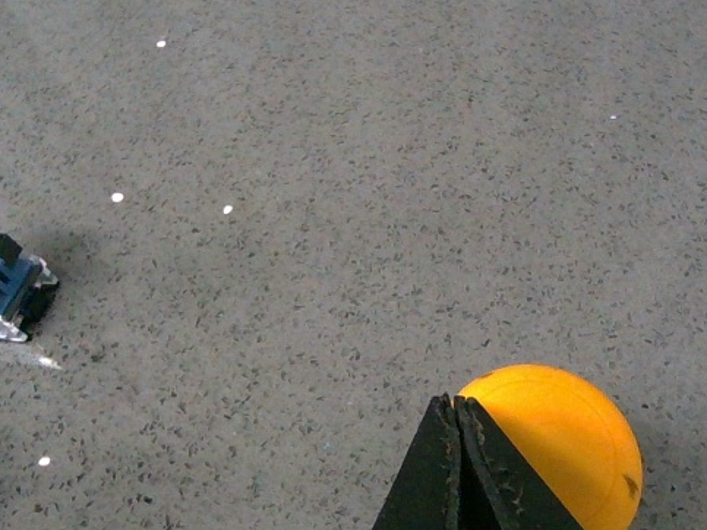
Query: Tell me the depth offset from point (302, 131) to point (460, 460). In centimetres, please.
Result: about -20.2 centimeters
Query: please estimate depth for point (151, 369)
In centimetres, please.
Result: about 21.9 centimeters
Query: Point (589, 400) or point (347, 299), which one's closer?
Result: point (589, 400)
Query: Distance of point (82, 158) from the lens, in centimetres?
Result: about 29.4 centimeters
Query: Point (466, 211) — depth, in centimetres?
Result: about 23.9 centimeters
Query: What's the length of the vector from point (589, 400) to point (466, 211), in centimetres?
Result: about 14.0 centimeters
